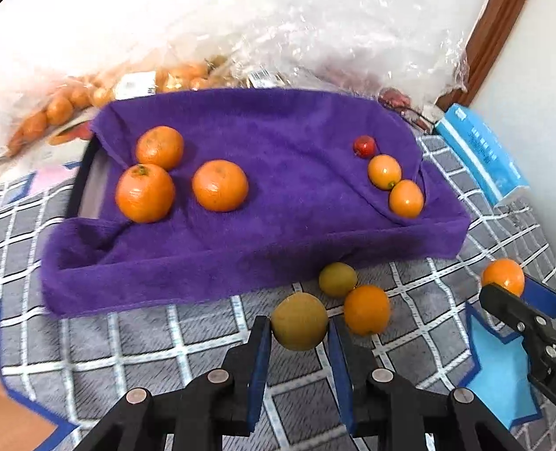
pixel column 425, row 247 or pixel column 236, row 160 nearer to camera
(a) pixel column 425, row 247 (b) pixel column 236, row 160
a
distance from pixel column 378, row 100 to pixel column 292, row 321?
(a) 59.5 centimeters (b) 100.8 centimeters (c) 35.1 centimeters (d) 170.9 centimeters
c
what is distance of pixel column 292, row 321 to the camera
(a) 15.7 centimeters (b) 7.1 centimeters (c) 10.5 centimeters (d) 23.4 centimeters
c
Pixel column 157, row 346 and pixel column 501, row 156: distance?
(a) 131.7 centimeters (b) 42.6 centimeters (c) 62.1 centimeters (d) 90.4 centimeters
b
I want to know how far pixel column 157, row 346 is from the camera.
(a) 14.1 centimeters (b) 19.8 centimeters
a
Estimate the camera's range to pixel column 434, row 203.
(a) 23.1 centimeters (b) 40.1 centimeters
a
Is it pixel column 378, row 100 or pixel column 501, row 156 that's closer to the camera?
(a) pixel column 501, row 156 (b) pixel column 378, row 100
a
